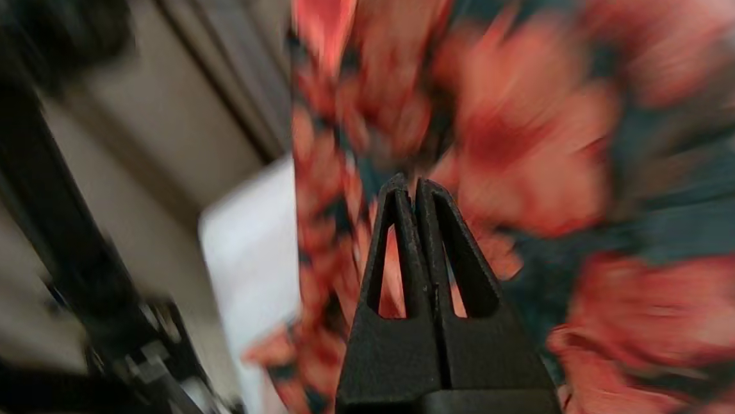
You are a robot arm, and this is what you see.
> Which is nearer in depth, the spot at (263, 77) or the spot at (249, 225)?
Between the spot at (263, 77) and the spot at (249, 225), the lens is nearest to the spot at (249, 225).
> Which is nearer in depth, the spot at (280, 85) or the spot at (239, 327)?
Between the spot at (280, 85) and the spot at (239, 327), the lens is nearest to the spot at (239, 327).
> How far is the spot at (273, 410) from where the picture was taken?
The z-distance from the camera to the spot at (273, 410) is 0.566 m.
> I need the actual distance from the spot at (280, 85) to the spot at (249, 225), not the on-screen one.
Between the spot at (280, 85) and the spot at (249, 225), the distance is 0.628 m.
